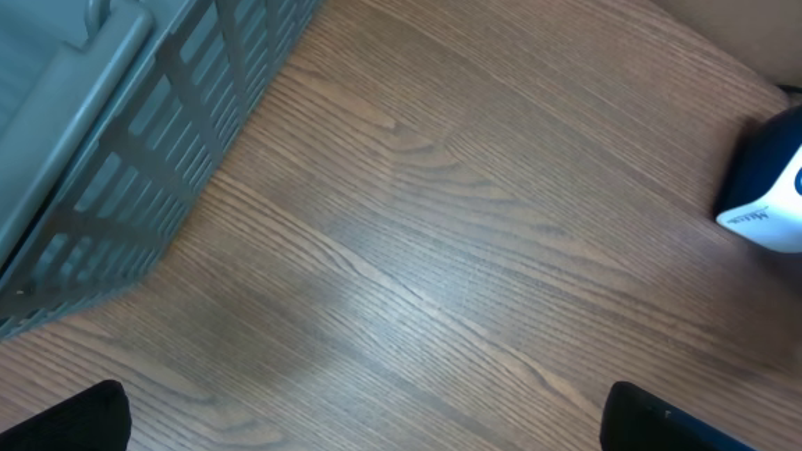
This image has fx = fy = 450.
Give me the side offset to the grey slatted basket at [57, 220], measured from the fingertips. 10.3 cm left
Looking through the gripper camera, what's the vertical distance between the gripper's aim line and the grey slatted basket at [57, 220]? 1.2 cm up
